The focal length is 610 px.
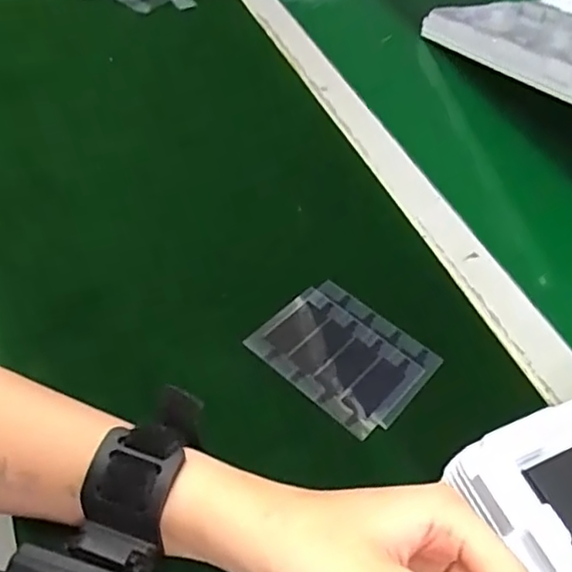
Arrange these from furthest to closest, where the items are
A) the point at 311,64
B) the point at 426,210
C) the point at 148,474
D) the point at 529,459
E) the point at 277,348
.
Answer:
the point at 311,64 > the point at 426,210 > the point at 277,348 > the point at 529,459 > the point at 148,474

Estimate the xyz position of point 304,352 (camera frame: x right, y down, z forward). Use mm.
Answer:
(12, 41, 372)

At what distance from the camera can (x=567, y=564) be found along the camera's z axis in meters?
0.25

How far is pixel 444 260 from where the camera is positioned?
43.1cm

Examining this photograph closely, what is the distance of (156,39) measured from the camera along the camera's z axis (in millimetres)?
659

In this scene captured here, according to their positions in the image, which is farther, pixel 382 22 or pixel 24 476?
pixel 382 22

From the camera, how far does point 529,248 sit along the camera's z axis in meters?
0.67

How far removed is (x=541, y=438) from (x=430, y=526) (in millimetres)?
96

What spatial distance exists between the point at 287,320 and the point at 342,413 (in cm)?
7.1

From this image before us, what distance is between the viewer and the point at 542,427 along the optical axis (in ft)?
0.96

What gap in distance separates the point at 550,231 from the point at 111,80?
48.3 centimetres

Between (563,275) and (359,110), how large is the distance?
0.30 m

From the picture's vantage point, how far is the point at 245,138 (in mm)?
683

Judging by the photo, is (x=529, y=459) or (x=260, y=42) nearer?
(x=529, y=459)

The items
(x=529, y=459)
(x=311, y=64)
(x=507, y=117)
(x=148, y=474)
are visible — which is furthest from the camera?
(x=507, y=117)

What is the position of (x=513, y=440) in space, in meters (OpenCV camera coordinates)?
(0.109, 0.074, 0.287)

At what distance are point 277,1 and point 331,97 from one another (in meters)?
0.20

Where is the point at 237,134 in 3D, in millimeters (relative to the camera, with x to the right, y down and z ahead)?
(-52, -167, 677)

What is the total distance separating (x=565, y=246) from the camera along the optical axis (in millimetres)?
649

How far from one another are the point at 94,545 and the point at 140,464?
1.52 inches

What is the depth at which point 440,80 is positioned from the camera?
65.6cm

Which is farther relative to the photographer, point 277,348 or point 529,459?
point 277,348

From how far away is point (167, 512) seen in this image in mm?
243
